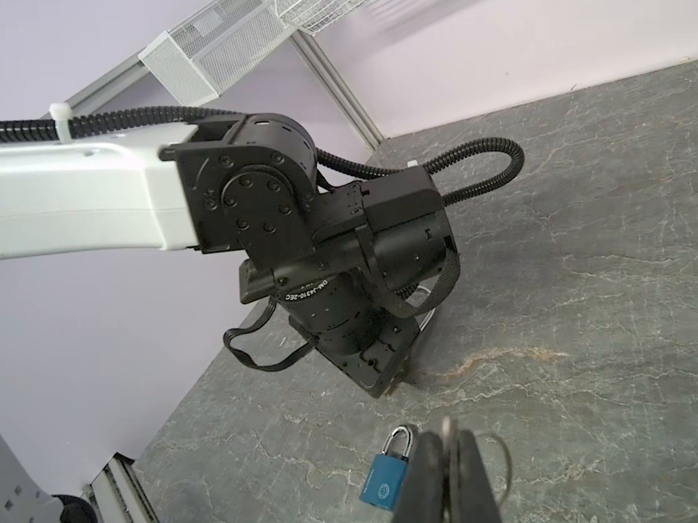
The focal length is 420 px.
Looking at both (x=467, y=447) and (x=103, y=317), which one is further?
(x=103, y=317)

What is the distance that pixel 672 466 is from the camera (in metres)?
0.233

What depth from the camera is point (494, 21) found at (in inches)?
23.45

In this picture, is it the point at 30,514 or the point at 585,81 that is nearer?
the point at 30,514

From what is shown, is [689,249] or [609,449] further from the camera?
[689,249]

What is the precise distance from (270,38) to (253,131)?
1.809 feet

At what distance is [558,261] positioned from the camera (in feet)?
1.270

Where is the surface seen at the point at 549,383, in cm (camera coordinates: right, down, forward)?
(16.4, 9.4, 32.2)

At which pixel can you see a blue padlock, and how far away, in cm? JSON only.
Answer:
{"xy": [386, 481], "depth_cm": 8.1}

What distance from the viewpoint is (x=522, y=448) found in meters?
0.310

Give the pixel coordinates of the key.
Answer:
(446, 424)

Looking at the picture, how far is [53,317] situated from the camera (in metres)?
0.722

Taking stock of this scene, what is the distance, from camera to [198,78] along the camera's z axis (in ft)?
2.185

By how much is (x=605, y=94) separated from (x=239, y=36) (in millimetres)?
565

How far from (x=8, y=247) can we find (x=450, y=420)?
1.035 feet

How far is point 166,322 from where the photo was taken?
0.793 m

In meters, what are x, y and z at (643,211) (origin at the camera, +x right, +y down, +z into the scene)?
(0.284, -0.043, 0.350)

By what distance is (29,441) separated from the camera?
721 millimetres

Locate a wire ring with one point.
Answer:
(508, 461)

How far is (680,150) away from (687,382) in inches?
9.56
